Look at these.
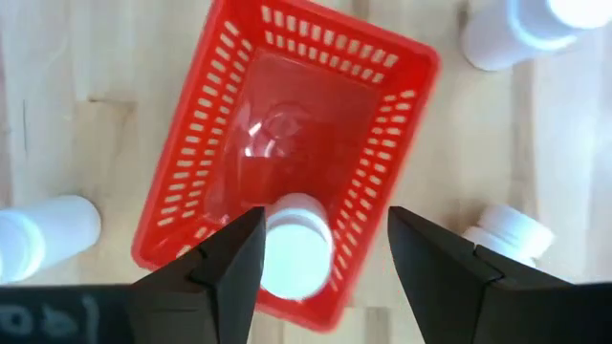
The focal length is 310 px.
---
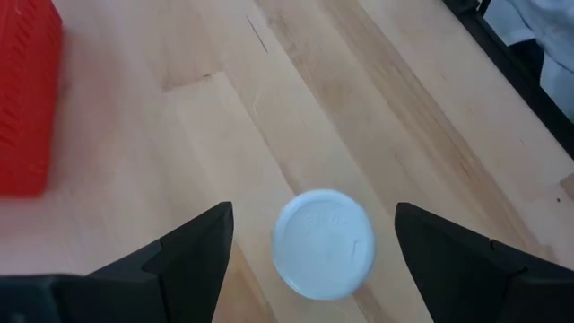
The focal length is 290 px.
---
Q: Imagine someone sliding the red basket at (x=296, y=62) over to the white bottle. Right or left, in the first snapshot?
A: Left.
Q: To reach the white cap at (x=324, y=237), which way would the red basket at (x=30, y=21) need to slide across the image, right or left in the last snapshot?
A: Right.
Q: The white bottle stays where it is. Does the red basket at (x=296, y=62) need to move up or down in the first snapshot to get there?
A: Down.
